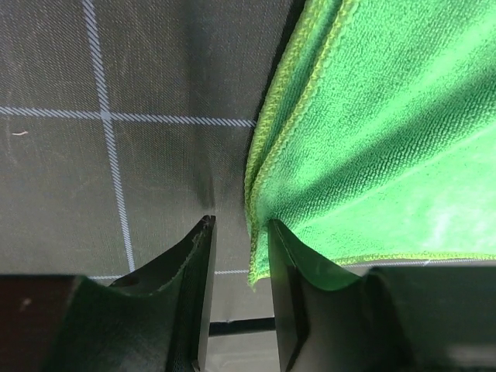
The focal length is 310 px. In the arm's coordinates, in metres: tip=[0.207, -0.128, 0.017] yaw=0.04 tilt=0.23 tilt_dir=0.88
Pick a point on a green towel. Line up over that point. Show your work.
Green towel: pixel (373, 156)
Where the gripper would land: (239, 210)
Gap right in the picture ~ 0.057 m
Gap up in the picture ~ 0.036 m
Picture right, in the arm's axes = (cos(yaw), sin(yaw)) = (cos(0.04), sin(0.04)) = (0.999, 0.040)
Picture up, in the arm's axes = (-sin(yaw), cos(yaw)) = (-0.040, 0.999)
Move = gap right * picture right + gap up * picture up = 0.057 * (0.999, 0.040) + 0.036 * (-0.040, 0.999) = (0.056, 0.038) m
Target = tip + move = (0.207, -0.128) + (0.056, 0.038) = (0.263, -0.090) m
Length of the move = sqrt(0.056**2 + 0.038**2) = 0.068 m
Already lined up (within 0.02 m)? 0.068 >= 0.02, so no
